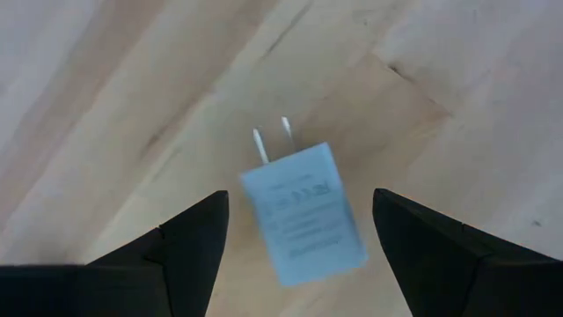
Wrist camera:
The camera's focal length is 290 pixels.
From the wrist cam's point of view, where is the white plug charger at (303,216) relative to the gripper's aim, horizontally and vertically?
Answer: Go 0.1 centimeters left and 0.5 centimeters down.
What's the camera's distance to the white plug charger at (303,216)?
Answer: The white plug charger at (303,216) sits about 11.0 centimeters away.
